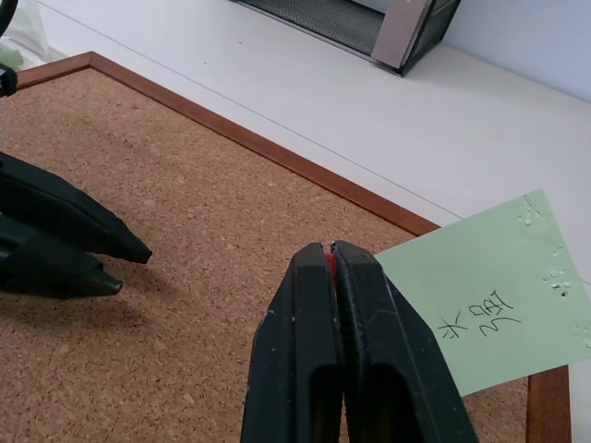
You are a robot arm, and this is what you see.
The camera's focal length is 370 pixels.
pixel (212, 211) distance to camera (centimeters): 21
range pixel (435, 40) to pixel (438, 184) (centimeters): 33
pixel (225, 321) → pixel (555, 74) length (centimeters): 60
